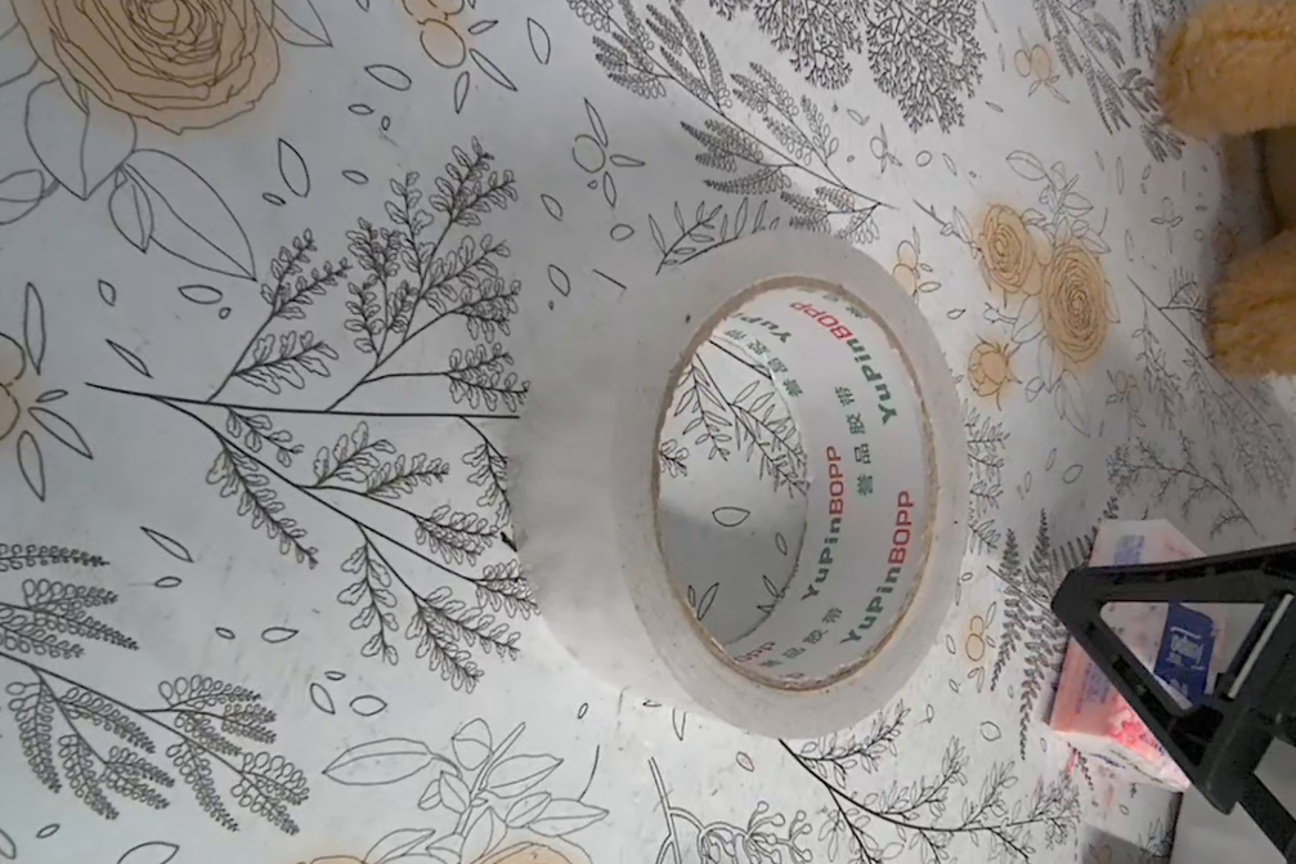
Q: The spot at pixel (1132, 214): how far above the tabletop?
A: 0.0 cm.
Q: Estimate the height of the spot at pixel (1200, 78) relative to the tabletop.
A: 1.6 cm.
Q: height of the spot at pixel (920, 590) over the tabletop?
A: 4.3 cm.
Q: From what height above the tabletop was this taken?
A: 17.9 cm.
